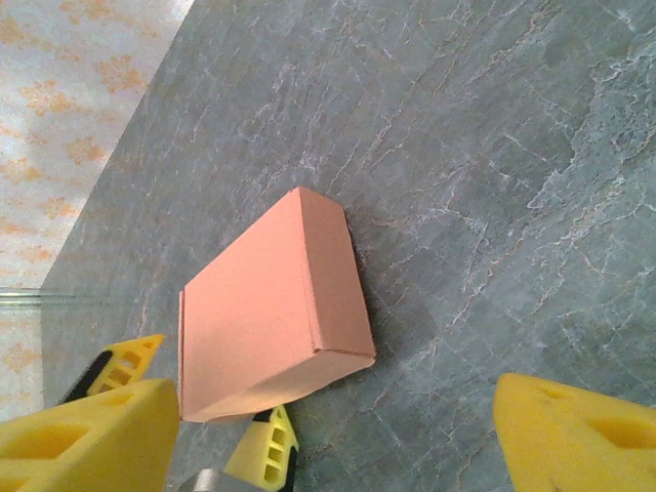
The distance from the camera to the point at (x=568, y=198) is 17.6 centimeters.
The camera's distance to the point at (x=497, y=83) comes out to 20.3 centimeters.
Comparing the point at (x=126, y=146) with the point at (x=435, y=127), the nearer to the camera is the point at (x=435, y=127).
The camera is separated from the point at (x=101, y=238) by 58.9 centimeters.
Checking the point at (x=89, y=329) against the point at (x=489, y=270), the farther from the camera turns out to be the point at (x=89, y=329).
Taking depth into account, the point at (x=435, y=127) and the point at (x=89, y=329) are 58.8 centimeters apart.
The point at (x=568, y=198) lies at a distance from the point at (x=489, y=270) of about 4.8 centimeters.
The Euclidean distance from the point at (x=497, y=83) to the point at (x=126, y=146) measures 51.5 centimeters.
